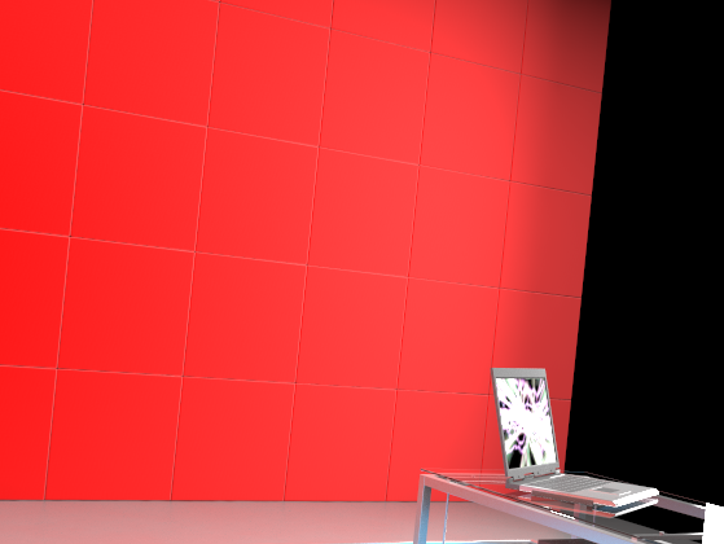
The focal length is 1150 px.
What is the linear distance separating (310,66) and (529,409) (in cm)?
239

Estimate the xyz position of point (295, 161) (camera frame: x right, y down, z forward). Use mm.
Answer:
(-274, -460, 4810)

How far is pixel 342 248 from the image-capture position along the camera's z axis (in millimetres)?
4924

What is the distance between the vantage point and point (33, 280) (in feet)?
14.1

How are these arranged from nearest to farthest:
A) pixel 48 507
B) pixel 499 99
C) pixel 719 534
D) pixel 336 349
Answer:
pixel 719 534, pixel 48 507, pixel 336 349, pixel 499 99

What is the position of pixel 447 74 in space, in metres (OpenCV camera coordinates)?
(0.38, -0.88, 5.17)

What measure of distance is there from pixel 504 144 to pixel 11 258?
229cm

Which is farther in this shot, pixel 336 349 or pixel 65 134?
pixel 336 349

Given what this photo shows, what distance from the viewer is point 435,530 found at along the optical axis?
4.48 meters

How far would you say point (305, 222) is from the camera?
484cm

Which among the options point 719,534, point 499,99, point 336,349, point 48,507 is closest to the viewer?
point 719,534

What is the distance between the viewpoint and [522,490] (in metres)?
2.66

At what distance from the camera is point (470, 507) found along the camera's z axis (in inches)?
202

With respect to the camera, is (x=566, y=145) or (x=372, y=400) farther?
(x=566, y=145)

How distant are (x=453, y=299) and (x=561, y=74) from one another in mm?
1218

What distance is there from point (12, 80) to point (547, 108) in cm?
246

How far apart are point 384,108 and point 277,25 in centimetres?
59

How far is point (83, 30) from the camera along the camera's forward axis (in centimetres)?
437

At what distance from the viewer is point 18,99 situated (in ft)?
14.0

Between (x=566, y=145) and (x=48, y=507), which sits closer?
(x=48, y=507)

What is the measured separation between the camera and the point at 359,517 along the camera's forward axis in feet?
15.1

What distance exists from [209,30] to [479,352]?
6.17ft

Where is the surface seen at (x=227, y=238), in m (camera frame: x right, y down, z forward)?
(-0.54, -0.13, 4.67)
